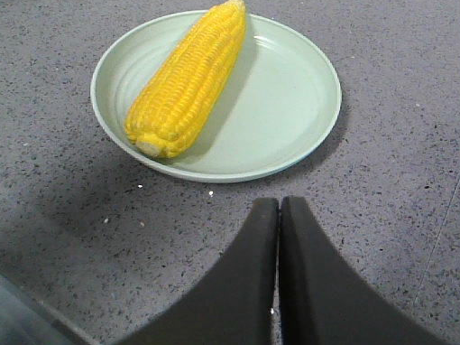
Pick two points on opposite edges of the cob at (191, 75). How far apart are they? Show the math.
Actual size ≈ 4.7 cm
Endpoints: (168, 58), (218, 96)
Apparent size = √((218 − 168)² + (96 − 58)²) = 63 px
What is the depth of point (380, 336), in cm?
6.1
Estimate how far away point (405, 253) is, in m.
0.302
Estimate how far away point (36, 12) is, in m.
0.430
